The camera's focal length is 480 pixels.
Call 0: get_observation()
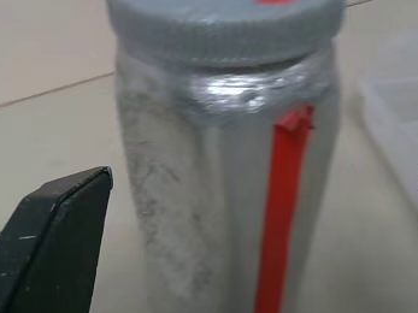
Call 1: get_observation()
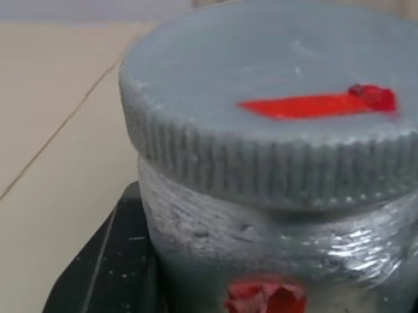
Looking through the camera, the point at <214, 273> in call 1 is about six centimetres away.
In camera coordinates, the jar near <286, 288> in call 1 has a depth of six centimetres.
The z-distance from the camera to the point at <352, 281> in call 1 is six centimetres.
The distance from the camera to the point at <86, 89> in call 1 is forty-seven centimetres.
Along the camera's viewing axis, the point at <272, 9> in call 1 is eight centimetres out.
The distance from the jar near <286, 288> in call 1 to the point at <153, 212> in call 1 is two centimetres.
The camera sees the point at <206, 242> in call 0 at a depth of twelve centimetres.
